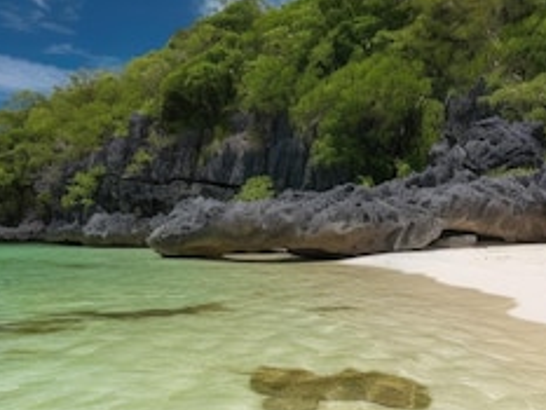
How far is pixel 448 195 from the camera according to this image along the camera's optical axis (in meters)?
18.3

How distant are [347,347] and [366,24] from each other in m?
31.0

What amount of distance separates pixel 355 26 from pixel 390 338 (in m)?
30.6

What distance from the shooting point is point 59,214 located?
47607 mm

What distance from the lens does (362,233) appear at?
18941 mm

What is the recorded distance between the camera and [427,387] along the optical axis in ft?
14.9

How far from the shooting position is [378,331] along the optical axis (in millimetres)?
6857

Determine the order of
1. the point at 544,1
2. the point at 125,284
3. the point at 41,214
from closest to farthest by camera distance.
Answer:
1. the point at 125,284
2. the point at 544,1
3. the point at 41,214

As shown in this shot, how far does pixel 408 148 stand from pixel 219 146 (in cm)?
1414

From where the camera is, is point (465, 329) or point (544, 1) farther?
point (544, 1)

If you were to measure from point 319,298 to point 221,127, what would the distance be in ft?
105

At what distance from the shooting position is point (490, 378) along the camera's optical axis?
189 inches

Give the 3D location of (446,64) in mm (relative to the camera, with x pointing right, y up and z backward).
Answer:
(8547, 6744, -31108)

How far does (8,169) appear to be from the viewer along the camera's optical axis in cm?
4983

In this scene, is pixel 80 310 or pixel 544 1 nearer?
pixel 80 310

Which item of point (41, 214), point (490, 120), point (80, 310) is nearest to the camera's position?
point (80, 310)

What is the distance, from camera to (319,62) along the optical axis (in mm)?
35129

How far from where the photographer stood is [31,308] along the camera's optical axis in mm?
9281

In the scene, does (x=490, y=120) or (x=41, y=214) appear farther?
(x=41, y=214)

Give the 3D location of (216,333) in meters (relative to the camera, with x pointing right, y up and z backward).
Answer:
(-0.71, -1.60, -6.81)

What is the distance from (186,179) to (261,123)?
712 centimetres

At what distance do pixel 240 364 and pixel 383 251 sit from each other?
14391 mm

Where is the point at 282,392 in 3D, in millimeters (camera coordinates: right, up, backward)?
(68, -1518, -4419)
